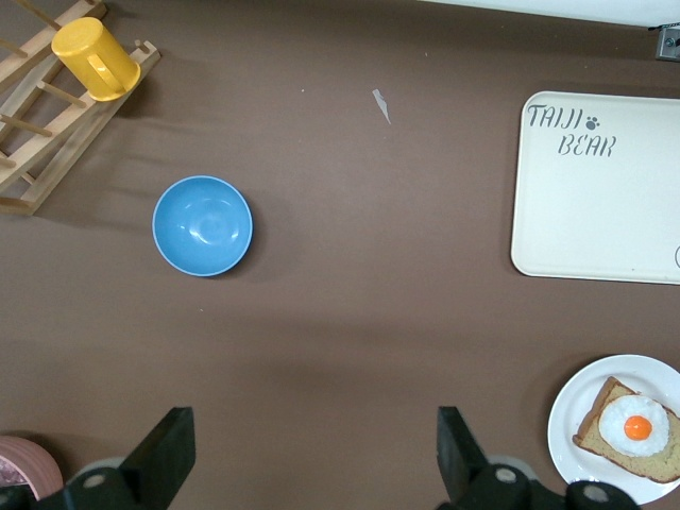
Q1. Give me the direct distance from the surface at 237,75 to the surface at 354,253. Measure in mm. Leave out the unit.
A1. 306

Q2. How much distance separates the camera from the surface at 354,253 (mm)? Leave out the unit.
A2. 602

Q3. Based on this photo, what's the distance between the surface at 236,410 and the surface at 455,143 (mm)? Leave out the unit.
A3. 509

